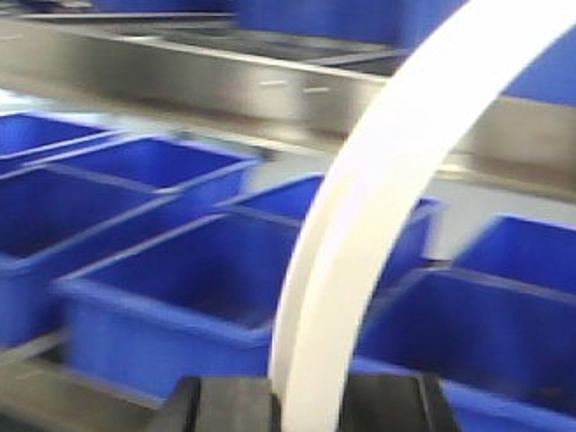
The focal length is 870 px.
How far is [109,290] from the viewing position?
1.340m

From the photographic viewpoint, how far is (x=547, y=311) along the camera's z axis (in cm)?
150.5

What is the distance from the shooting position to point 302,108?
1062mm

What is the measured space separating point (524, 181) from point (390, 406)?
0.871 m

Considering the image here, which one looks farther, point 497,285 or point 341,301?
point 497,285

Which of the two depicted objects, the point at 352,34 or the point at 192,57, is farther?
the point at 352,34

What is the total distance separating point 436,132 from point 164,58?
105.8 cm

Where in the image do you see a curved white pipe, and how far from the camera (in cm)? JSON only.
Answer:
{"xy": [453, 104], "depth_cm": 9.5}

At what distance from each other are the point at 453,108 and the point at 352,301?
25 mm

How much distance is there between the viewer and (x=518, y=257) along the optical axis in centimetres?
194.1

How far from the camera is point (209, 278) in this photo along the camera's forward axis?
1.732m

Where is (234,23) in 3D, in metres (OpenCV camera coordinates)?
(-0.103, -0.367, 1.644)

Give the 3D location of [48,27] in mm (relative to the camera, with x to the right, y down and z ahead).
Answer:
(-332, -262, 1197)

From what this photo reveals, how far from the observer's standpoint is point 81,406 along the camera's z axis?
1382mm

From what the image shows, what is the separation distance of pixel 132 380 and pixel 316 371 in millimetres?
1304

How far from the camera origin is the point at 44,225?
1.946 metres

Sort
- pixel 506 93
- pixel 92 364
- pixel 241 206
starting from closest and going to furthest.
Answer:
pixel 506 93 → pixel 92 364 → pixel 241 206

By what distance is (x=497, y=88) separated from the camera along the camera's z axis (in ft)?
0.306
